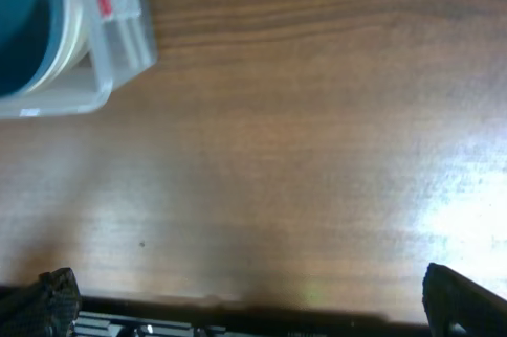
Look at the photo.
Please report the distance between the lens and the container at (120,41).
Approximately 8.9 inches
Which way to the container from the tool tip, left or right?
Left
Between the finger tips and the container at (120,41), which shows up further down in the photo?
The finger tips
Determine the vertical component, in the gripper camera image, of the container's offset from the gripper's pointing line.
2.0 inches up
